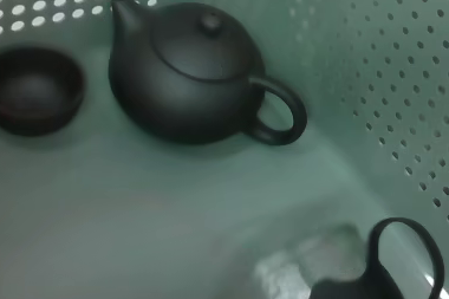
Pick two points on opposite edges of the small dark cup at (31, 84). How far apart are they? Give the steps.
Actual size ≈ 4.6 cm
Edges: (31, 46), (31, 136)
Size in pixels = 136 - 46 = 90 px
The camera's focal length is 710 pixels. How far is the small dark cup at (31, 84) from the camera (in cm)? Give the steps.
Depth = focal length × actual size / size in pixels = 710 × 4.6 / 90 = 36.3 cm
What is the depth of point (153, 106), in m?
0.349
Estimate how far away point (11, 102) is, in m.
0.337
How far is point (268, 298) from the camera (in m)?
0.329
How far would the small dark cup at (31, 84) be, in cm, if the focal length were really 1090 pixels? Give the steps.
Depth = focal length × actual size / size in pixels = 1090 × 4.6 / 90 = 55.7 cm
